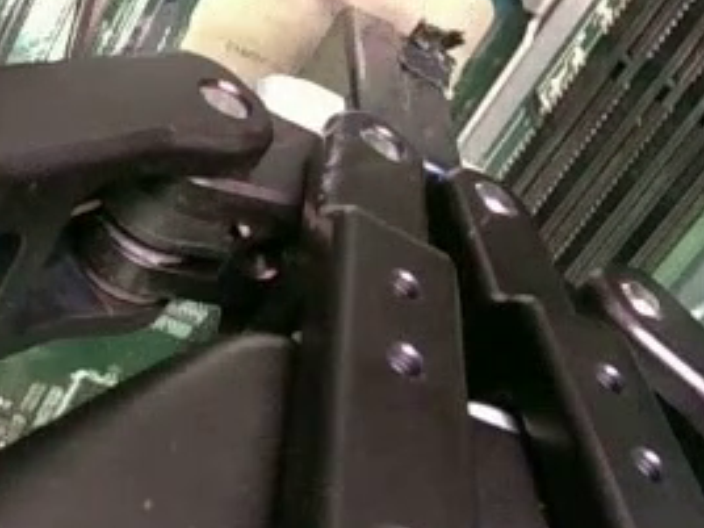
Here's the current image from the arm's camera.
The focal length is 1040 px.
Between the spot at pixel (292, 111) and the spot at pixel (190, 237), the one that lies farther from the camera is the spot at pixel (292, 111).
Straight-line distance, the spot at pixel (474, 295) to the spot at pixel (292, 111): 0.039 metres.
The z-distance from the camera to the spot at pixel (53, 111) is 0.092 metres.
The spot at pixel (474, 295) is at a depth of 0.111 metres.
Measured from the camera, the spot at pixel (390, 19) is 0.162 metres away.
